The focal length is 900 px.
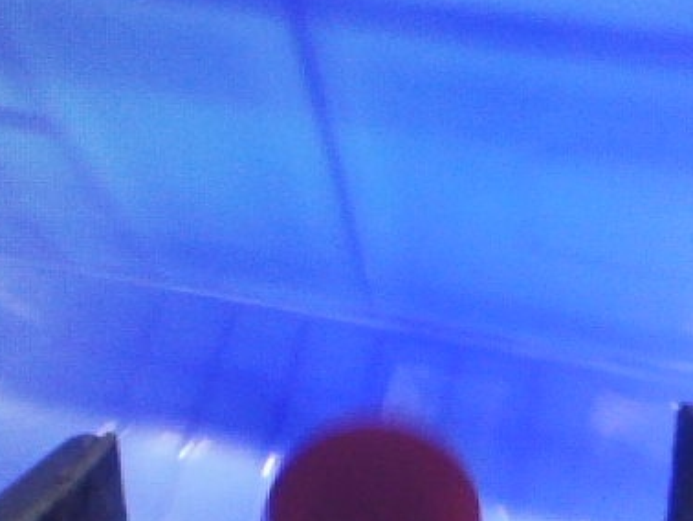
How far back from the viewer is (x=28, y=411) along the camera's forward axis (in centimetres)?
26.5

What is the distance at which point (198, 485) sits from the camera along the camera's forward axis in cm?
25.0

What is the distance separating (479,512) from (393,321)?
9.5 cm

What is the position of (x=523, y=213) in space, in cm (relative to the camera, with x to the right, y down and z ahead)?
(3.8, -1.0, 19.3)

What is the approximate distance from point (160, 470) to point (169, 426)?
1.2 centimetres

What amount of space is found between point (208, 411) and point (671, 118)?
0.156 m

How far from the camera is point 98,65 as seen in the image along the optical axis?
7.32 inches

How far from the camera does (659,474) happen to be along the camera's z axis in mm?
238

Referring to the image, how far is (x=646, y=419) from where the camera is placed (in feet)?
0.800

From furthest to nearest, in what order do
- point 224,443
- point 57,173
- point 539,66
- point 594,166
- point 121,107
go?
1. point 224,443
2. point 57,173
3. point 121,107
4. point 594,166
5. point 539,66

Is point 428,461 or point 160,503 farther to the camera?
point 160,503

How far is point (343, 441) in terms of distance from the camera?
17.5 centimetres

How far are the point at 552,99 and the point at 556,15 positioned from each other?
0.020 m

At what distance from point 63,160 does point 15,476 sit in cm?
9.3

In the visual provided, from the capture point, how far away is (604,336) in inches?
9.16

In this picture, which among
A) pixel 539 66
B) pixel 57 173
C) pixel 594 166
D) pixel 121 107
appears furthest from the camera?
pixel 57 173

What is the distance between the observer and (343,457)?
0.174 meters

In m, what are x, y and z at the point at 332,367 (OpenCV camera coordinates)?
(-0.004, 0.031, 0.259)

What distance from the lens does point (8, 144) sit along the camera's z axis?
22.4cm

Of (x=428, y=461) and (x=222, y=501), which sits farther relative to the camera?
(x=222, y=501)

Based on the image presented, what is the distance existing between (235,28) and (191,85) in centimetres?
2.3

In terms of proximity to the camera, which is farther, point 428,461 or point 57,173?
point 57,173

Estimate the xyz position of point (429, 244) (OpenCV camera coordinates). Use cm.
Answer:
(2.0, -0.4, 21.4)
